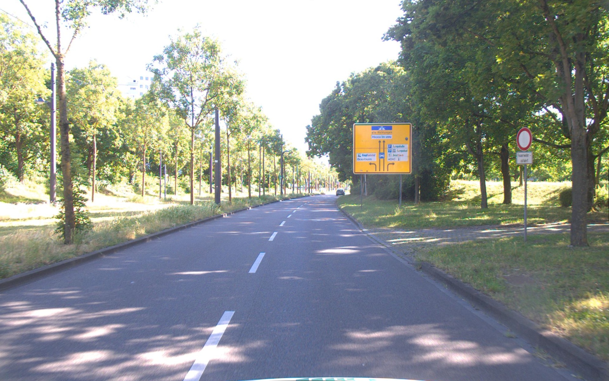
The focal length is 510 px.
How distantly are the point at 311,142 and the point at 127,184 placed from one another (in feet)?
83.9

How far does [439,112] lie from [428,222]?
268 inches

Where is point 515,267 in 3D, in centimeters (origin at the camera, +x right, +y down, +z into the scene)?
(361, 134, 896)

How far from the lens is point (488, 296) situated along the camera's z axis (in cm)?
691

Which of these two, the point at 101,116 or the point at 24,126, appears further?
the point at 24,126

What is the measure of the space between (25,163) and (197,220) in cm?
3612

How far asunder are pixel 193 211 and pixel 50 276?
13311mm

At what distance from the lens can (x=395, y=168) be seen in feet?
103

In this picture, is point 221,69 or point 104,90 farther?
point 104,90

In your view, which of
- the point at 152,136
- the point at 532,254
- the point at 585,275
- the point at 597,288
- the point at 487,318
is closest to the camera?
the point at 487,318

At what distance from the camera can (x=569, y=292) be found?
6.80 m

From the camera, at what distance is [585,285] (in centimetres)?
725

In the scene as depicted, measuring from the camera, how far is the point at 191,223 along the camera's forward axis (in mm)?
19280

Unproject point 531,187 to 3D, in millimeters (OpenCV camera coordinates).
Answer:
(17994, 25, 41516)

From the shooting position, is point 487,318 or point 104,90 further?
point 104,90

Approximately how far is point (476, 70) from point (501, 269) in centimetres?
1105

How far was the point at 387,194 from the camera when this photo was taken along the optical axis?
4140 cm

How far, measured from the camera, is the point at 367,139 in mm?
31443

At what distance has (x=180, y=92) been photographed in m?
23.8

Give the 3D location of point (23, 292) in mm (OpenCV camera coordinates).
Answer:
(-4055, 1427, 7268)

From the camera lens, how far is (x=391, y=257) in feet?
39.2

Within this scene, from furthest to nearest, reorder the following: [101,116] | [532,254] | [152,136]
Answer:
1. [152,136]
2. [101,116]
3. [532,254]

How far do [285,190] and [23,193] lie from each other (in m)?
37.3
